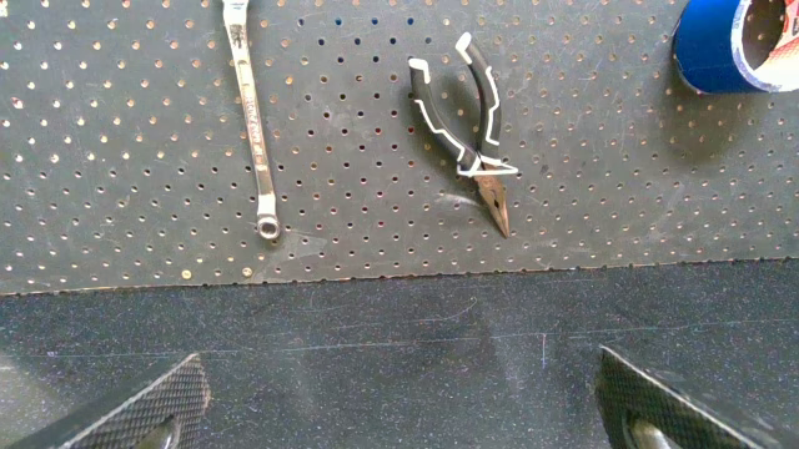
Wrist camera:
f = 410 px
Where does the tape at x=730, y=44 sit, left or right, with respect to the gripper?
Right for the tape at x=730, y=44.
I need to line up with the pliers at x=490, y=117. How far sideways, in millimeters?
Close to 57 mm to the right.
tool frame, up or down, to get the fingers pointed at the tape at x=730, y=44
To aim directly at the tape at x=730, y=44, the end effector must shift, in its own frame, up.
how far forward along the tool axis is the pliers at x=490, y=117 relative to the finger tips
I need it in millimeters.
About 234 mm along the axis.
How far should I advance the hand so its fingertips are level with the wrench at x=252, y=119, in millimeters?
The wrench at x=252, y=119: 224 mm.
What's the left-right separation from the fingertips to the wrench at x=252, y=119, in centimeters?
For the wrench at x=252, y=119: 11.7 cm to the left.
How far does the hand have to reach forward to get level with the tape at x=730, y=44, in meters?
0.239 m.
